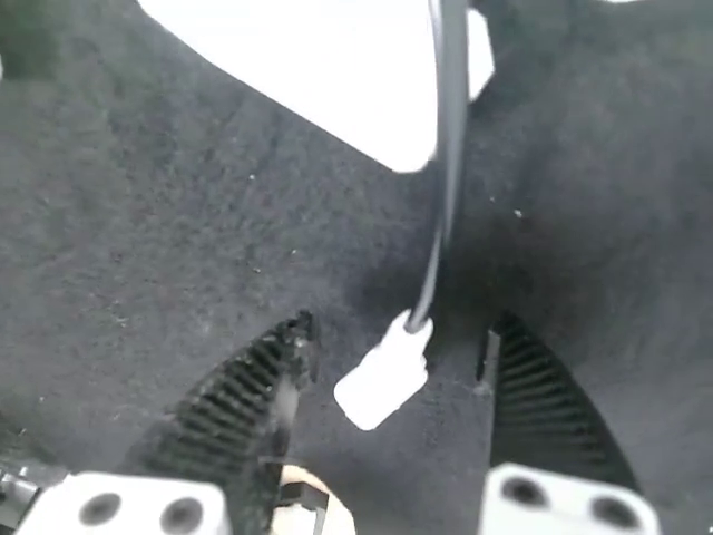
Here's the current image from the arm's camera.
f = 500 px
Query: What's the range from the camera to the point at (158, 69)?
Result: 0.104m or so.
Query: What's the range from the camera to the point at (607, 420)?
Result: 0.149m or so.
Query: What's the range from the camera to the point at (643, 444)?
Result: 0.153m or so.
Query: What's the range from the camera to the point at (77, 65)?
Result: 0.105m or so.
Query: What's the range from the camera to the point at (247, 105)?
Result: 0.105m or so.
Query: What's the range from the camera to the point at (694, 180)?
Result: 0.103m or so.
